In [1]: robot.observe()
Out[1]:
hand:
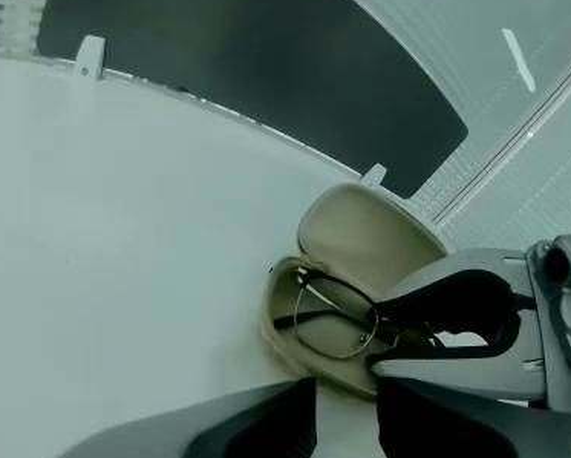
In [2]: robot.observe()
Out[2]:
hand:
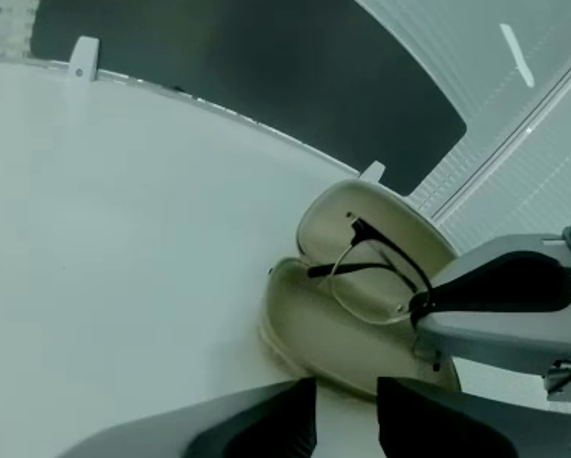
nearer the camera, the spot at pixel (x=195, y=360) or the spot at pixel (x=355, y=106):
the spot at pixel (x=195, y=360)
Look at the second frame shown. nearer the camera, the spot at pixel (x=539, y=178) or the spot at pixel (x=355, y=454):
the spot at pixel (x=355, y=454)
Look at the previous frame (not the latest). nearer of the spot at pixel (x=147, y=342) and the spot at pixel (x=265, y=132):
the spot at pixel (x=147, y=342)
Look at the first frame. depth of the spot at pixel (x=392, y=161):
47.9 cm
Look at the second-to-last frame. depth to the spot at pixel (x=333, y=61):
34.2 cm
